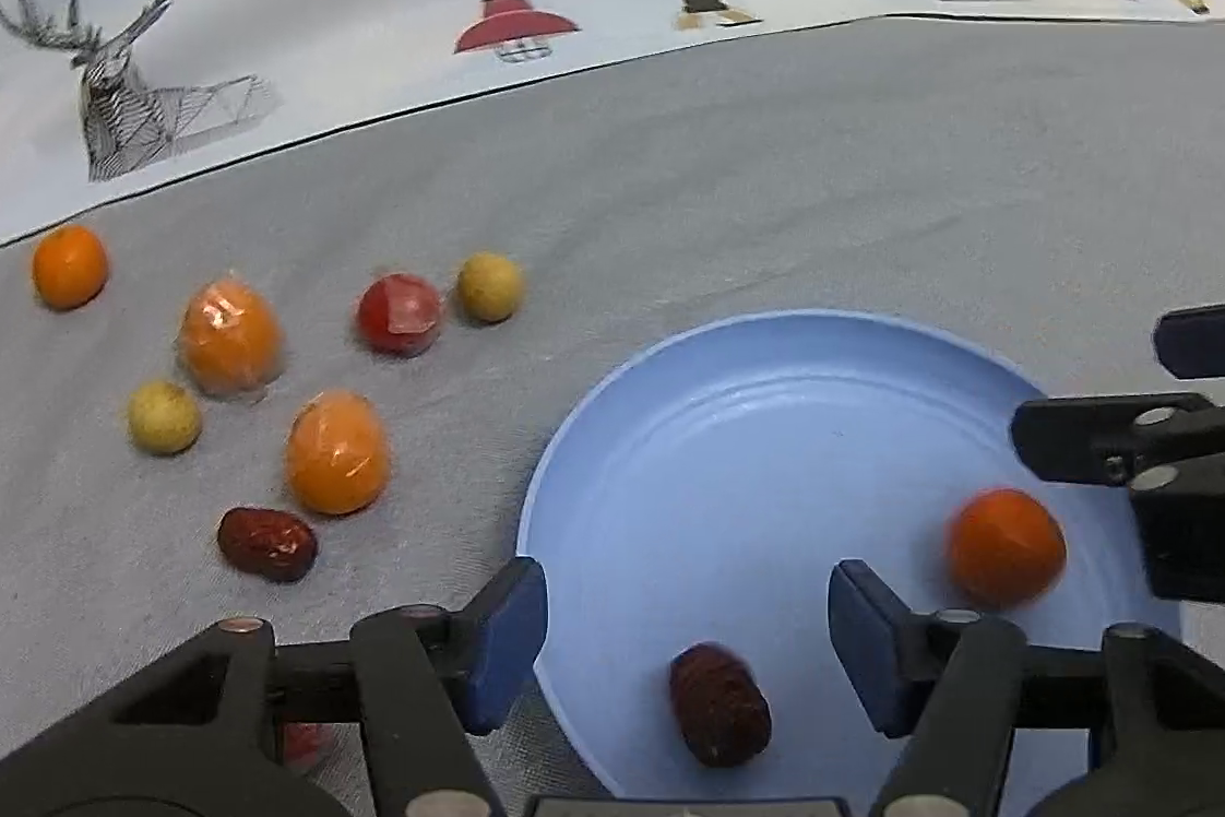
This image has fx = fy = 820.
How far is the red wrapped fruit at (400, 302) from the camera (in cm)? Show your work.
Physical size: about 3.2 cm
Edge pixels: (393, 357), (405, 273)
Size in pixels = sqrt((405 - 393)^2 + (357 - 273)^2) = 85 px
Depth = focal length * physical size / size in pixels = 820 * 3.2 / 85 = 30.9 cm
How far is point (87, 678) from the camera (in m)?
0.183
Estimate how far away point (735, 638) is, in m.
0.220
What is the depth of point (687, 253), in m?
0.341
